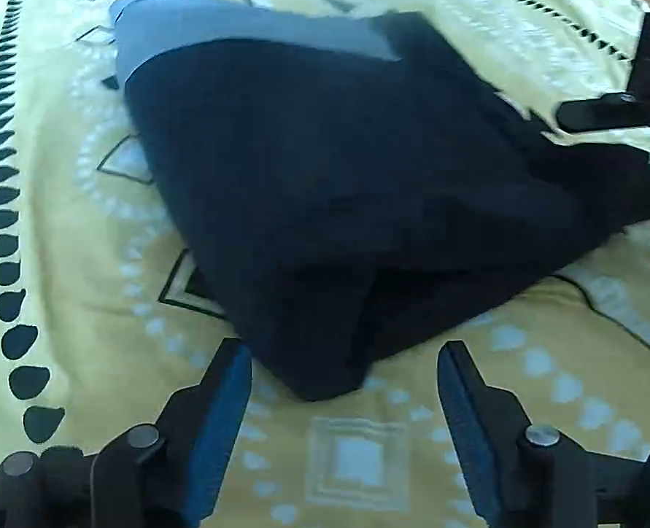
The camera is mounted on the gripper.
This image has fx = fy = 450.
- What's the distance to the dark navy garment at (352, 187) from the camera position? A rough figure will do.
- Approx. 194 mm
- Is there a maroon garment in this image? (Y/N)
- N
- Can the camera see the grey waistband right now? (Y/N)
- Y
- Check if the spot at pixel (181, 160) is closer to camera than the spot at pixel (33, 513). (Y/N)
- N
